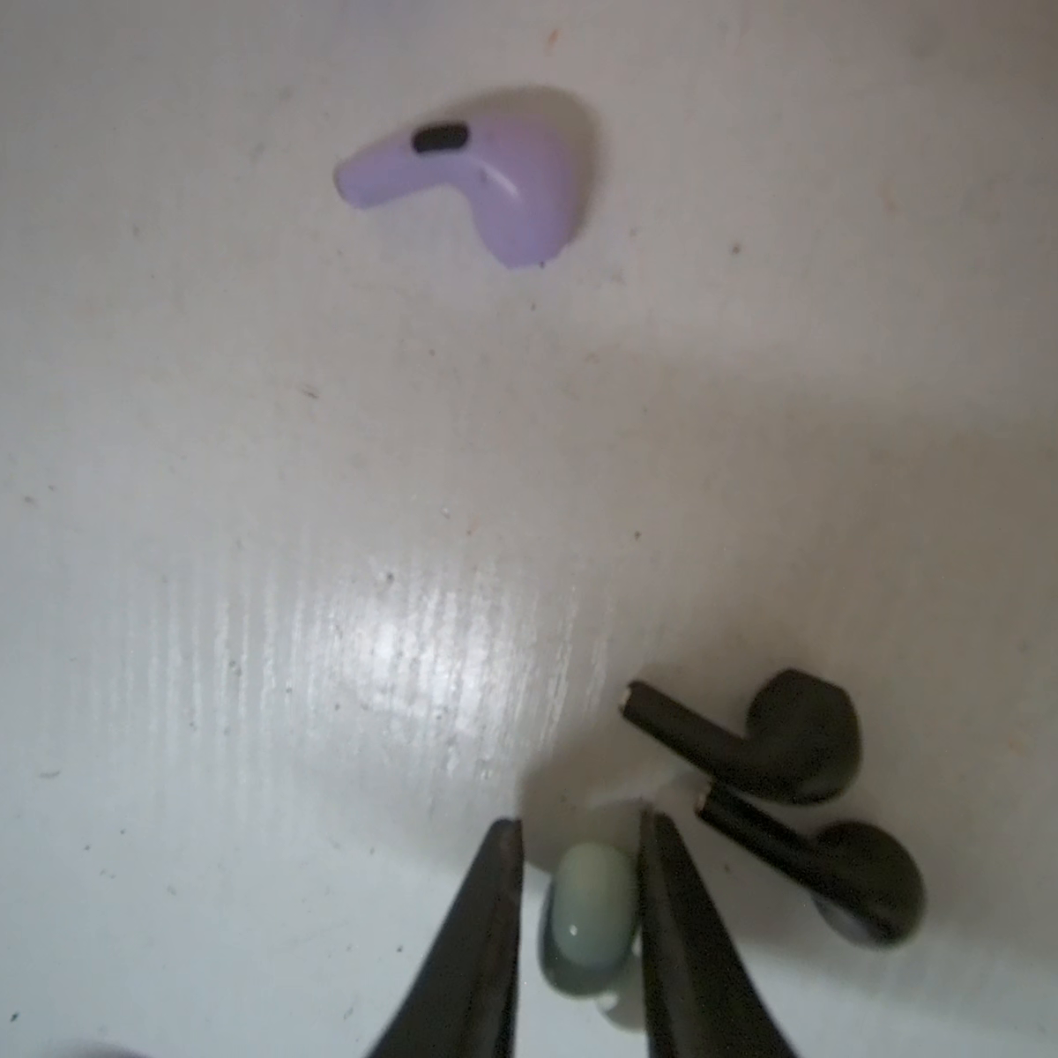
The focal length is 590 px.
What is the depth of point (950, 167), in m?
0.07
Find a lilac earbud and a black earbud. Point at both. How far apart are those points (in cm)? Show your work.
Lilac earbud: at (501, 156), depth: about 6.8 cm
Black earbud: at (795, 758), depth: about 8.0 cm
Gap in the image plane: about 7.9 cm
Depth gap = 8.0 - 6.8 = 1.2 cm
Straight-line distance = sqrt(gap in the image plane^2 + depth gap^2) = sqrt(7.9^2 + 1.2^2) = 8.0 cm
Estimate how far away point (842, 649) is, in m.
0.09
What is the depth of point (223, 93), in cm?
8.3
